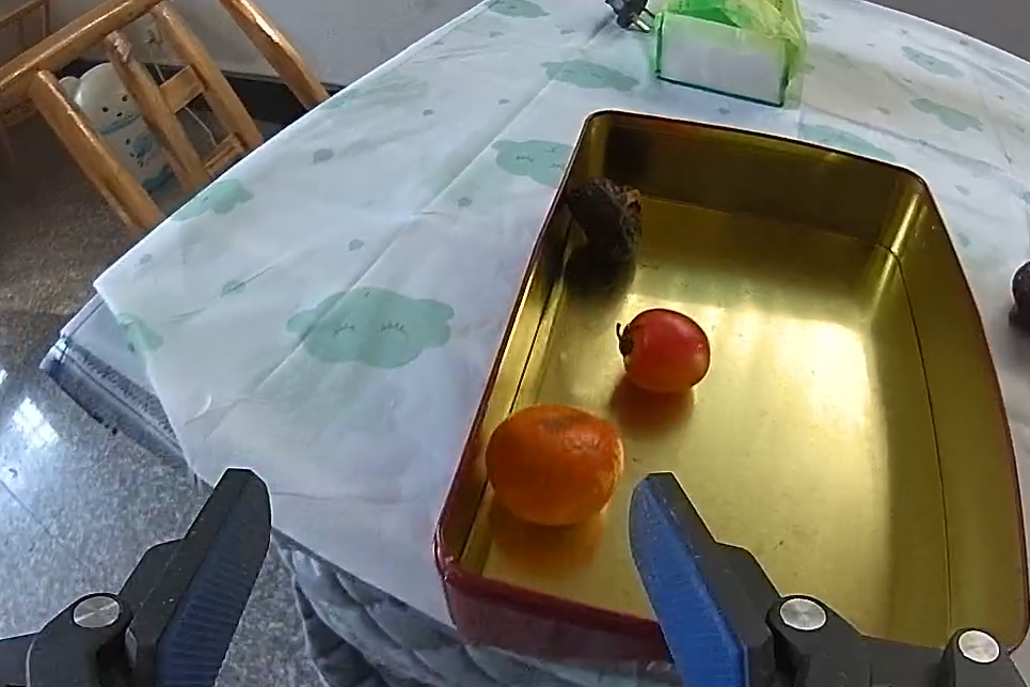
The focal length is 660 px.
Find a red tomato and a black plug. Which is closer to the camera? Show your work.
Red tomato: at (666, 349), depth ≈ 22.6 cm
Black plug: at (632, 4), depth ≈ 48.4 cm
Depths: 22.6 < 48.4
Closer: red tomato
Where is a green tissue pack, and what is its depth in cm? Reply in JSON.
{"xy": [733, 40], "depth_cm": 38.6}
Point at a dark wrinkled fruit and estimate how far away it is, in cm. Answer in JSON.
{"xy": [602, 223], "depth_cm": 27.5}
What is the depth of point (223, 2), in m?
0.76
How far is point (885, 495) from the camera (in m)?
0.20
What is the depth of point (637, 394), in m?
0.24
